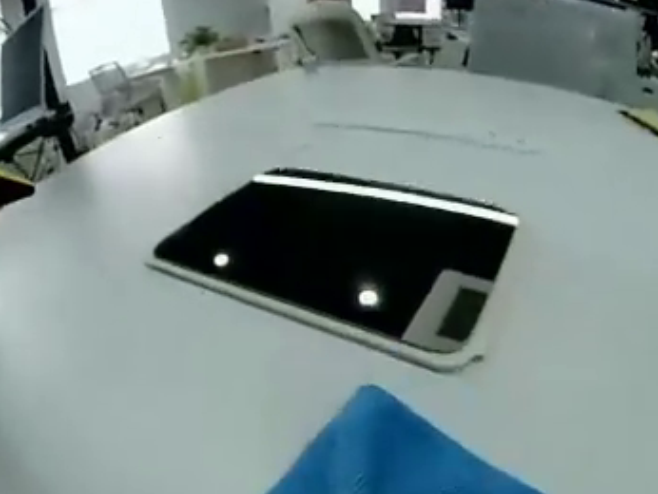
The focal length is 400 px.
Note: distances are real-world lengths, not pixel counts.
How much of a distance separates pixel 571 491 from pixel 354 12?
6.771 ft

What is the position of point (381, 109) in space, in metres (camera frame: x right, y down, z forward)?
(0.077, -0.210, 0.579)

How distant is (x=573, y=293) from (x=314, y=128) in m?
0.40

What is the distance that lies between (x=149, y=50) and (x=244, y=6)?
1.77 metres

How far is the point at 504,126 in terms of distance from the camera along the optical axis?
1.623ft

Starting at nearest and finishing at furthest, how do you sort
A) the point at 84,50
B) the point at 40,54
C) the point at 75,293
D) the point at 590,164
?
the point at 75,293, the point at 590,164, the point at 40,54, the point at 84,50

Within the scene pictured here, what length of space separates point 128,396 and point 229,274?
9.8 cm

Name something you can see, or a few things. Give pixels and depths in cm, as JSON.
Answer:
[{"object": "blue cleaning cloth", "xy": [387, 481], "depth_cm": 10.8}]

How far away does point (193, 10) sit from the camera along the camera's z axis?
479.0 cm

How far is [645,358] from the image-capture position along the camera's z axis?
0.524 ft

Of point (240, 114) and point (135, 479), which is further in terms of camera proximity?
point (240, 114)

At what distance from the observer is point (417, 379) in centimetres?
16.9

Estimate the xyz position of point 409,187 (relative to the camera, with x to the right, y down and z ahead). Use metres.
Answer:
(0.065, -0.050, 0.323)

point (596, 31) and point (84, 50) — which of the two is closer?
point (596, 31)

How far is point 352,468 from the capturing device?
0.12 metres

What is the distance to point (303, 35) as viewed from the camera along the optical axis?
1.83 meters

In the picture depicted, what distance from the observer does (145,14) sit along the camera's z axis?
427.2 centimetres

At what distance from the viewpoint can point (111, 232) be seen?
0.34 m
